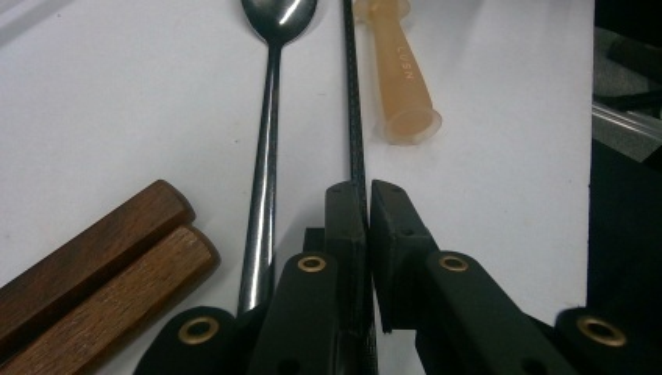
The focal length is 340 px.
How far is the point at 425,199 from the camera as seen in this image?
0.12 meters

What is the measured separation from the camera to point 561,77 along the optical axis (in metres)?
0.16

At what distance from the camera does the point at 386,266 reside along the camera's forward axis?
0.08 m

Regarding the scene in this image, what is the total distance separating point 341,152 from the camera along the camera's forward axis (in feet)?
0.42

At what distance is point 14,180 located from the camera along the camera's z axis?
11.1cm

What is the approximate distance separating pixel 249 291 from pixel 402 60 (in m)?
0.10

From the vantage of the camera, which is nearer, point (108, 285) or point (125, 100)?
point (108, 285)

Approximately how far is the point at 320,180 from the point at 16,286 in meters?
0.09

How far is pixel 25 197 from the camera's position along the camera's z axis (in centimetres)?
10.8

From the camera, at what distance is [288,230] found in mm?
112

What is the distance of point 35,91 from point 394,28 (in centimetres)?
14.3

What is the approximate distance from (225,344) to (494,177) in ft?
0.37

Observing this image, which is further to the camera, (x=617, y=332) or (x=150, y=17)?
(x=150, y=17)

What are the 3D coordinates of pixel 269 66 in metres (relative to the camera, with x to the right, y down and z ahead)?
(-0.026, -0.051, 0.143)

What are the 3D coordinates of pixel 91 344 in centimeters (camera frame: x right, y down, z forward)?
(-5.9, 3.9, 8.3)

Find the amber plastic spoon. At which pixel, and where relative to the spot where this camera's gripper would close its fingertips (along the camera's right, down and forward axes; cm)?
(402, 77), offset (1.7, -4.8, 1.3)

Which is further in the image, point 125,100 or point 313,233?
point 125,100

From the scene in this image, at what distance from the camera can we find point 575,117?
0.481 ft

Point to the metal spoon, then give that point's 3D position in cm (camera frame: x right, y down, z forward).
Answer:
[269, 141], at (-2.3, -1.7, 12.6)
